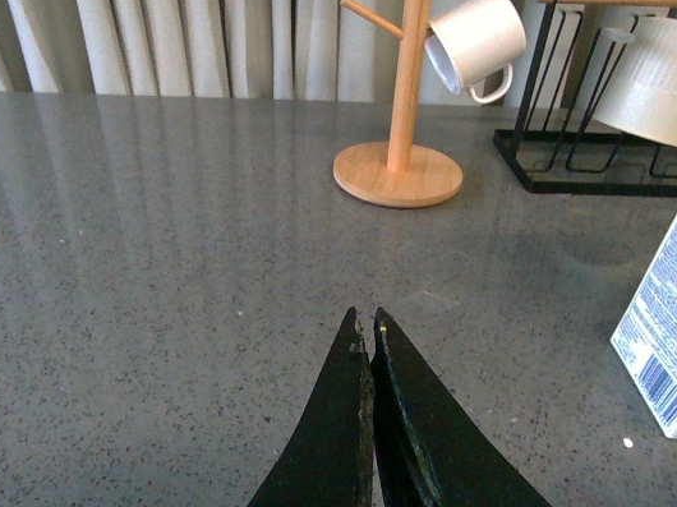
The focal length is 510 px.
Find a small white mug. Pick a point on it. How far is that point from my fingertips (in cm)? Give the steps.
Where the fingertips would meet: pixel (355, 315), depth ≈ 10.2 cm
Small white mug: pixel (477, 41), depth ≈ 42.4 cm
Forward = object depth - fingertip depth = 42.4 - 10.2 = 32.2 cm
Right of the fingertips ≈ 13.0 cm
Down from the fingertips ≈ -16.1 cm
Total distance = √(forward² + right² + down²) = √(32.2² + 13.0² + (-16.1)²) = 38.3 cm
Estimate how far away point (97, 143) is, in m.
0.586
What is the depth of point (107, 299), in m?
0.346
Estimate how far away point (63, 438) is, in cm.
25.2
